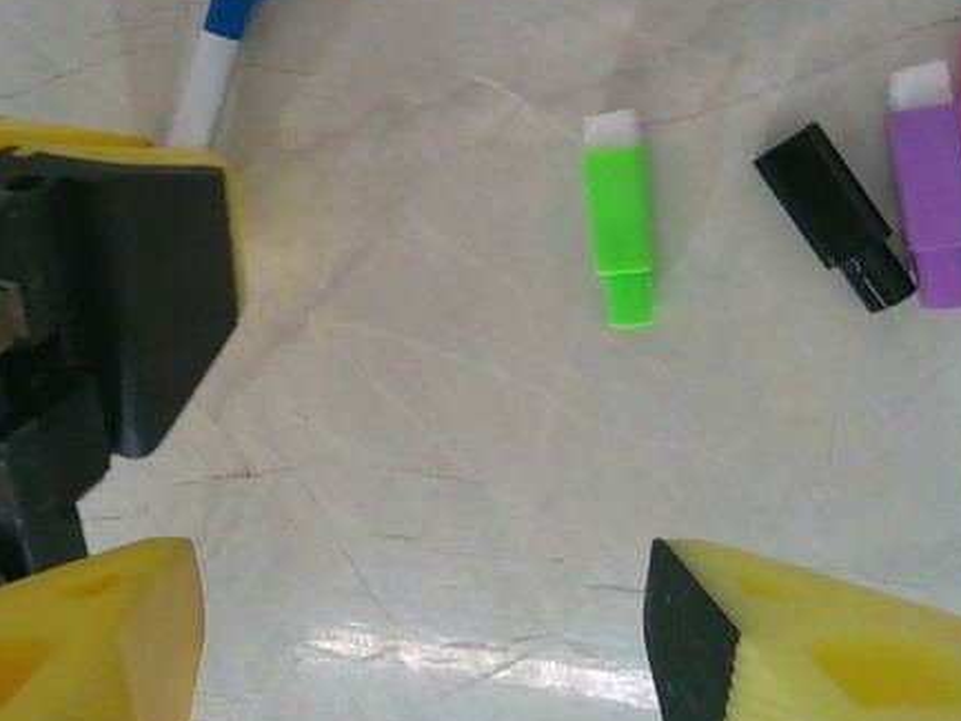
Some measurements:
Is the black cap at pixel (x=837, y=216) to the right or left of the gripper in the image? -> right
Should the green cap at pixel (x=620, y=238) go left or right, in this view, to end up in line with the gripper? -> left
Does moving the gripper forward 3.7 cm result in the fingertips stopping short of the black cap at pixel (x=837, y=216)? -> yes
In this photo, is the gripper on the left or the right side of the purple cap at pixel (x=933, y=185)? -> left
